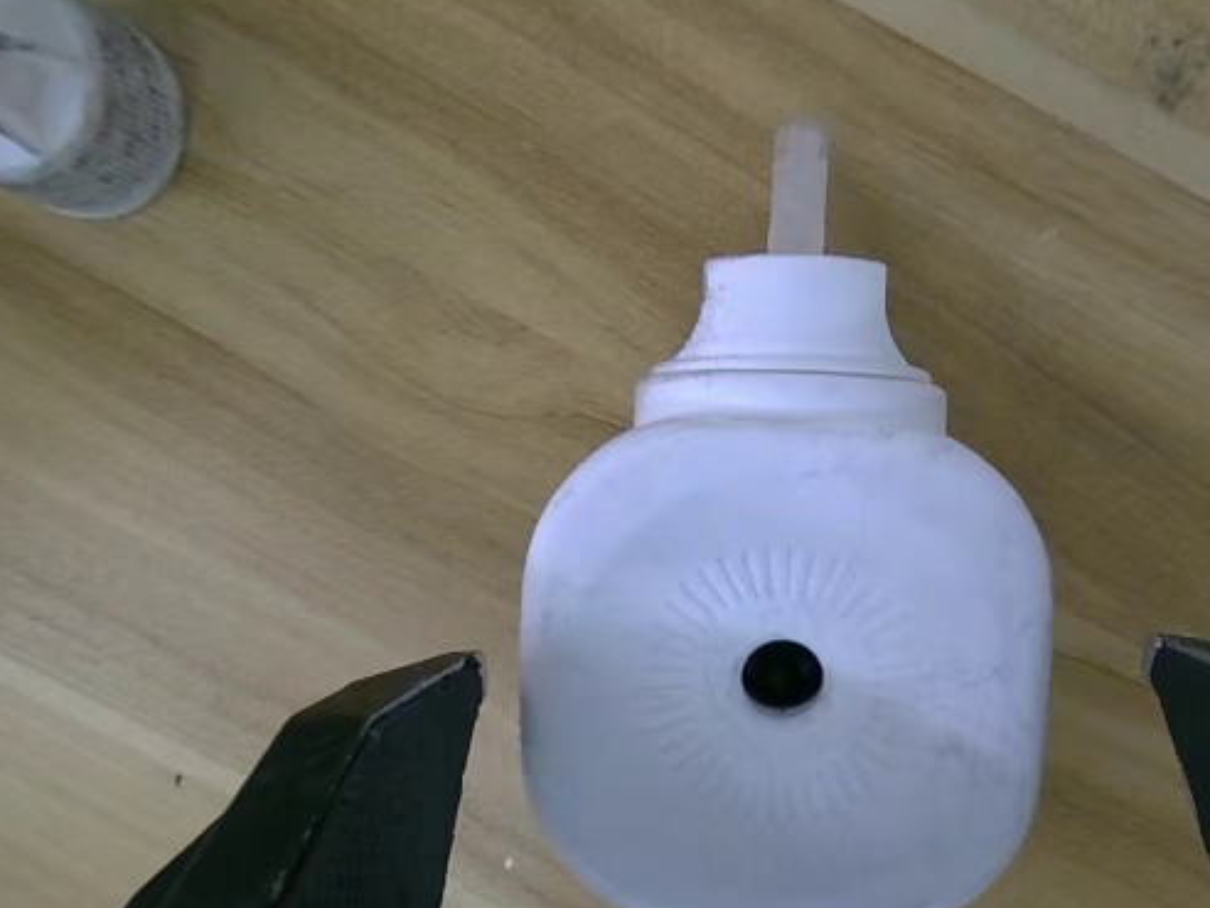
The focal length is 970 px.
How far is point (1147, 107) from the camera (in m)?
0.122
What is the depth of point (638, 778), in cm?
9.2
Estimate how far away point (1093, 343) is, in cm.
12.6
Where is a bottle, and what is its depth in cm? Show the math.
Pixel: (783, 645)
Opposite edges: (543, 519), (1039, 539)
Apparent span = √((1039 - 543)² + (539 - 519)²) = 496 px
Real span ≈ 4.7 cm
Distance from the camera = focal length × real span / apparent span = 970 × 4.7 / 496 = 9.2 cm
